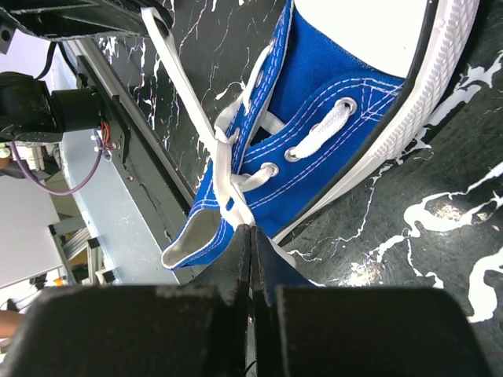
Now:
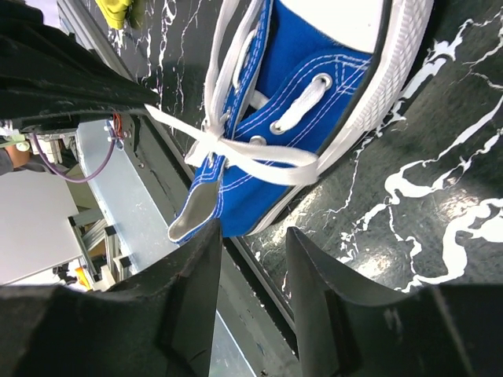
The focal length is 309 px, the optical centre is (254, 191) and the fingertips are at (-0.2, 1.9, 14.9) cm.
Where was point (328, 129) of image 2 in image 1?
[347, 157]
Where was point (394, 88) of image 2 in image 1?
[424, 115]
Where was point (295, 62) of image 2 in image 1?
[315, 83]
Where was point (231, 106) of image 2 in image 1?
[240, 127]
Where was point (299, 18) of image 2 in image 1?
[323, 36]
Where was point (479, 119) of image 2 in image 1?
out of view
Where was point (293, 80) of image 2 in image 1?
[313, 104]
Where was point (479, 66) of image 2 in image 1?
out of view
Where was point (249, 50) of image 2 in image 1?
[263, 68]
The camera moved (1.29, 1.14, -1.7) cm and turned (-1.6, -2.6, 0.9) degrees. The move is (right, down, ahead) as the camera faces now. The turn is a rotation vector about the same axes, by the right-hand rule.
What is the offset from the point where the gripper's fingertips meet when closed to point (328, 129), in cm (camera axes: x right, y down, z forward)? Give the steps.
Match in image 1: (347, 157)
Lens distortion: small
Corrected for the turn = (347, 157) rotated by (1.6, 2.6, -0.9) degrees = (362, 146)
Disparity in x = 362 - 328 = 34 px
Pixels from centre = 362 - 254 = 108 px
Depth = (focal length * move right - pixels from centre * move ahead) / disparity = (309 * 1.29 - 108 * (-1.7)) / 34 = (398.61 - (-183.6)) / 34 = 582.21 / 34 = 17.1 cm
Right of the camera = (x - centre x) * depth / focal length = (328 - 254) * 17.1 / 309 = 4.1 cm
Down from the camera = (y - centre y) * depth / focal length = (129 - 191) * 17.1 / 309 = -3.4 cm
From the fingertips = (right, down, depth) - fingertips = (4.1, -3.4, 17.1) - (-0.2, 1.9, 14.9) = (4.3, -5.3, 2.2) cm
Would closing now pinch that exact spot? no
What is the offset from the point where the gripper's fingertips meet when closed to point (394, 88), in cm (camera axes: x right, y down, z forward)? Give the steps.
Match in image 1: (424, 115)
Lens distortion: small
Corrected for the turn = (424, 115) rotated by (1.6, 2.6, -0.9) degrees = (443, 101)
Disparity in x = 443 - 394 = 49 px
Pixels from centre = 443 - 254 = 189 px
Depth = (focal length * move right - pixels from centre * move ahead) / disparity = (309 * 1.29 - 189 * (-1.7)) / 49 = (398.61 - (-321.3)) / 49 = 719.91 / 49 = 14.7 cm
Right of the camera = (x - centre x) * depth / focal length = (394 - 254) * 14.7 / 309 = 6.7 cm
Down from the camera = (y - centre y) * depth / focal length = (88 - 191) * 14.7 / 309 = -4.9 cm
From the fingertips = (right, down, depth) - fingertips = (6.7, -4.9, 14.7) - (-0.2, 1.9, 14.9) = (6.9, -6.8, -0.2) cm
Would closing now pinch that exact spot? no
